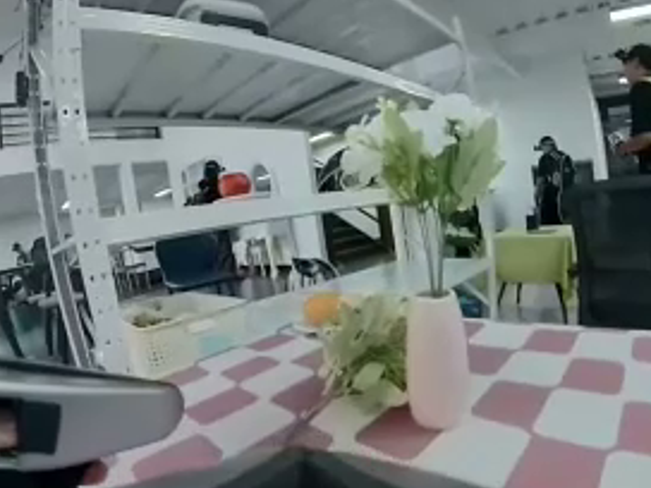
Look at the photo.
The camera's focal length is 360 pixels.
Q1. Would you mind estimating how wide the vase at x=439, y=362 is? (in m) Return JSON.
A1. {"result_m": 0.054}

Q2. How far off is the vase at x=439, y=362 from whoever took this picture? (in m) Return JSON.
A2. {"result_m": 0.300}

